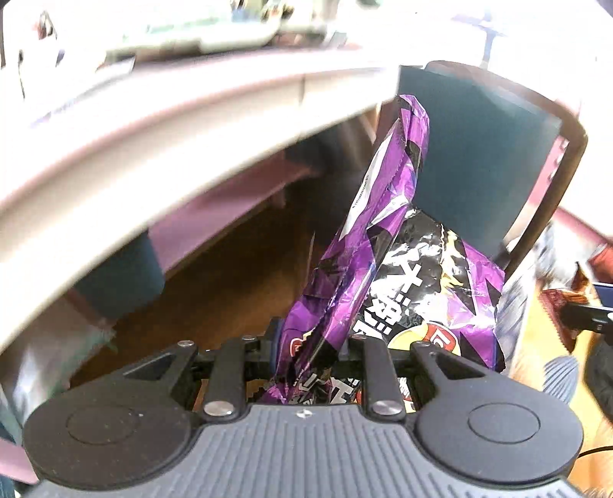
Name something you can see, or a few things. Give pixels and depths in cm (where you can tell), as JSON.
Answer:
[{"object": "teal container", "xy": [122, 283], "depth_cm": 48.5}, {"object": "crumpled purple-and-black foil chip bag", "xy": [387, 245]}]

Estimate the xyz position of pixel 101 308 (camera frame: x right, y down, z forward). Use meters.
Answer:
(-0.432, 0.116, 0.493)

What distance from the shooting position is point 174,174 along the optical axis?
0.186m

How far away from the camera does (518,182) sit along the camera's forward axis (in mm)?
269

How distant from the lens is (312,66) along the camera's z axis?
0.772 ft

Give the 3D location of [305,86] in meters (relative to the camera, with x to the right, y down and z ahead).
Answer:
(0.002, -0.171, 0.257)

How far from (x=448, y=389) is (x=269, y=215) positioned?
3.977ft

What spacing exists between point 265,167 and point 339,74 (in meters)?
0.768

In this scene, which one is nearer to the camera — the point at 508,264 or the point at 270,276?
the point at 508,264

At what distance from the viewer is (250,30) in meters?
0.230

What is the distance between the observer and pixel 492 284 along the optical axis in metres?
0.194

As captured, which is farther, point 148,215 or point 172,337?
point 172,337

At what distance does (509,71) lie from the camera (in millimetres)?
1458

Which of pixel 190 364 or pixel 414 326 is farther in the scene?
pixel 414 326

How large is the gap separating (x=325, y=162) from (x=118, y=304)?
0.810 m

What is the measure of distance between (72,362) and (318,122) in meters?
0.658

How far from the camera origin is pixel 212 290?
94.7 cm

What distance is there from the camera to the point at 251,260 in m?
1.050
